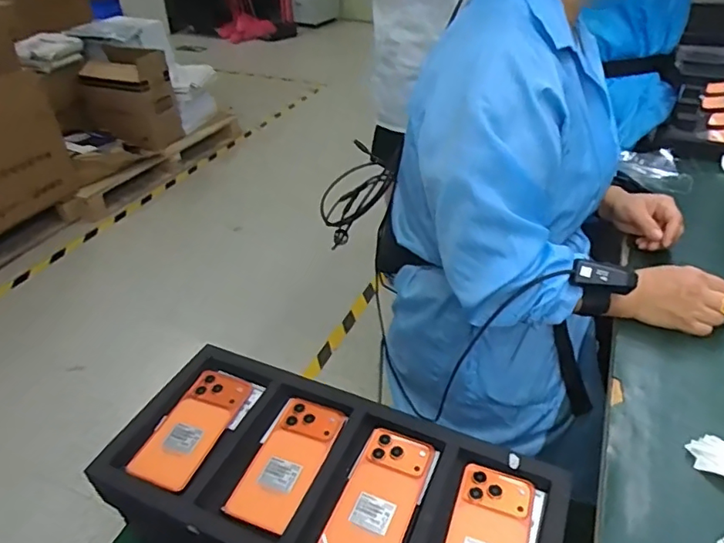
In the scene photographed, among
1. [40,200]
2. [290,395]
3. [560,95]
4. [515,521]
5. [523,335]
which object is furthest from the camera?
[40,200]

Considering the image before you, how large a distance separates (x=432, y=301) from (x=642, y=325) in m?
0.284

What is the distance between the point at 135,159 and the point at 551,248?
7.010ft

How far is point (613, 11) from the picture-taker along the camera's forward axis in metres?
0.932

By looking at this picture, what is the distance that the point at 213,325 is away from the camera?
207.1cm

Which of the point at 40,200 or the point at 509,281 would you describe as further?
the point at 40,200

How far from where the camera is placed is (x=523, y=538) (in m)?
0.532

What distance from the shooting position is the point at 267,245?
2.304m

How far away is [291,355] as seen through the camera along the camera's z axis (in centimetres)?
183.6

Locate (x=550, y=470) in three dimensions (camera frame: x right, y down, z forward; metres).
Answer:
(0.201, 0.213, 0.575)

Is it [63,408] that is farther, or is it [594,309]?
[63,408]

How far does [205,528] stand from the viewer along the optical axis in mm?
534

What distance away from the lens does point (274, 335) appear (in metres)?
1.821

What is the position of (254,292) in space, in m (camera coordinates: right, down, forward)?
(-0.452, 0.089, 2.230)

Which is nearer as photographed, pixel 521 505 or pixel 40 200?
pixel 521 505

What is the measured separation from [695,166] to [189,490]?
101.7 centimetres

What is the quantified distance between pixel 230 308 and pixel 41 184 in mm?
822

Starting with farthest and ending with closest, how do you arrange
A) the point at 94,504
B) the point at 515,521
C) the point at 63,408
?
the point at 63,408 → the point at 94,504 → the point at 515,521

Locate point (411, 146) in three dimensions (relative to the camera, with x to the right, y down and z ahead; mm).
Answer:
(65, -166, 708)

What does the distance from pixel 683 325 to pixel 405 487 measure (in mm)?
391

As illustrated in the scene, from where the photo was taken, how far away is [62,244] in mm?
2112

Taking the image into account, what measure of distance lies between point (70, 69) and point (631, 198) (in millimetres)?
2253

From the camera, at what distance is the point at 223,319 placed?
212.3 cm
